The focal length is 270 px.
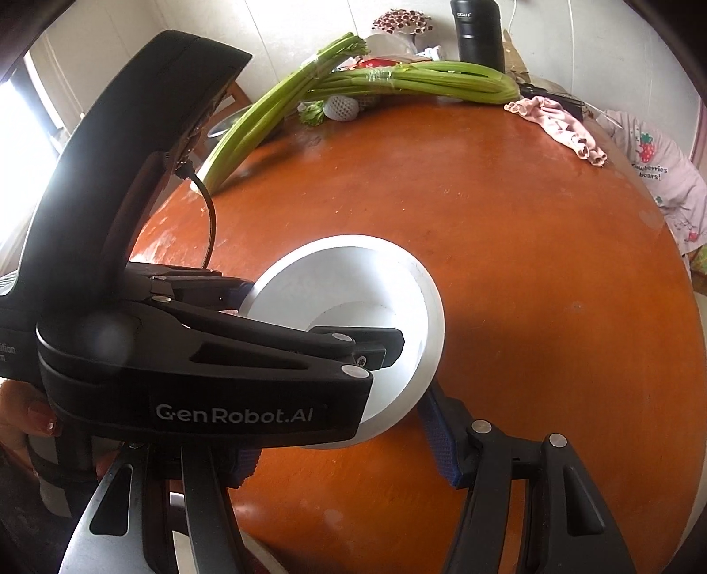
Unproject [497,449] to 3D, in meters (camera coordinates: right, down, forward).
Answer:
(0.044, 0.043, 0.062)

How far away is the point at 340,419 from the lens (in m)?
0.06

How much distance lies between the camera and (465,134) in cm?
29.9

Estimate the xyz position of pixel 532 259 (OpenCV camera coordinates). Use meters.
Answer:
(0.146, -0.033, 0.179)

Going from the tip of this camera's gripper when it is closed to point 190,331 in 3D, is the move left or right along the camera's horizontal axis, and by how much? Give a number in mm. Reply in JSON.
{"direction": "left", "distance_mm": 40}

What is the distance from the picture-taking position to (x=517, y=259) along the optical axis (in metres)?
0.18

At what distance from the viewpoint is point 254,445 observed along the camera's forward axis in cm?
5.5

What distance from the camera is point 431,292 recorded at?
11.7 cm

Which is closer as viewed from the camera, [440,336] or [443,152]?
[440,336]

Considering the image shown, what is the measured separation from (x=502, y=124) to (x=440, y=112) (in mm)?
107

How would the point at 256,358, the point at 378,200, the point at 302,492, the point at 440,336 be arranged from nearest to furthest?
the point at 256,358 → the point at 440,336 → the point at 302,492 → the point at 378,200

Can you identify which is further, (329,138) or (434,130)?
(329,138)

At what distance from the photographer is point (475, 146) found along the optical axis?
10.99 inches

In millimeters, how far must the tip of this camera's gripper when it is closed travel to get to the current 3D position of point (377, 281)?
54

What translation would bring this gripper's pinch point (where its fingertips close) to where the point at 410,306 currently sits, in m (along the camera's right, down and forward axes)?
(0.030, -0.034, 0.006)

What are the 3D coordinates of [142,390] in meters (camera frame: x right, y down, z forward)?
(-0.039, 0.017, 0.039)

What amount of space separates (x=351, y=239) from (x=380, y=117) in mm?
366

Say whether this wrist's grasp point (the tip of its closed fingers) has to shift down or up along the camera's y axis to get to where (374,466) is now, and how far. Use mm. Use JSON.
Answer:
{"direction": "down", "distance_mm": 58}

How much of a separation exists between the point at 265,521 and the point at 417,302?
0.16 meters

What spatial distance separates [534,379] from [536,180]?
0.22 metres

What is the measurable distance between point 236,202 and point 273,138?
0.20 metres

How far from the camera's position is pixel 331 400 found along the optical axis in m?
0.06

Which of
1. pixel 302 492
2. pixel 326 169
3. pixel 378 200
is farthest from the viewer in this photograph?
pixel 326 169

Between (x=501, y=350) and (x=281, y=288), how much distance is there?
0.14m

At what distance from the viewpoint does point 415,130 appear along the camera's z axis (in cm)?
32.8

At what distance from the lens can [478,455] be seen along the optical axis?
0.211 feet

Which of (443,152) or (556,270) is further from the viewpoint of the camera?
(443,152)
